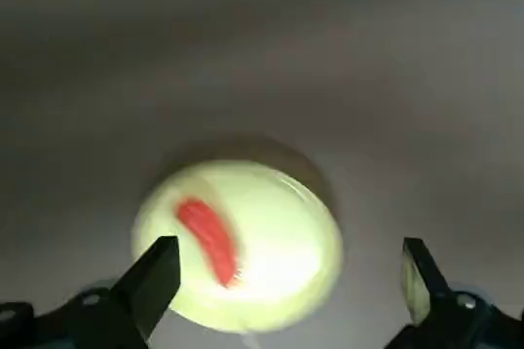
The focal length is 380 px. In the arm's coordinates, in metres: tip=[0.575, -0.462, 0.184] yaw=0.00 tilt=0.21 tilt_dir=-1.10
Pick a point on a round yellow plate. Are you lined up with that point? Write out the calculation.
Round yellow plate: pixel (291, 232)
Where the gripper would land: (286, 113)
Gap right in the picture ≈ 0.001 m
Gap up in the picture ≈ -0.121 m
Picture right, in the arm's axes = (cos(yaw), sin(yaw)) = (cos(0.00), sin(0.00)) = (1.000, 0.000)
Picture up, in the arm's axes = (-sin(yaw), cos(yaw)) = (0.000, 1.000)
Move = gap right × picture right + gap up × picture up = 0.001 × (1.000, 0.000) + (-0.121) × (0.000, 1.000) = (0.001, -0.121) m
New position = tip + move = (0.575, -0.462) + (0.001, -0.121) = (0.576, -0.583) m
Length of the move = √(0.001² + (-0.121)²) = 0.121 m
Lined up (within 0.02 m)? 0.121 ≥ 0.02, so no
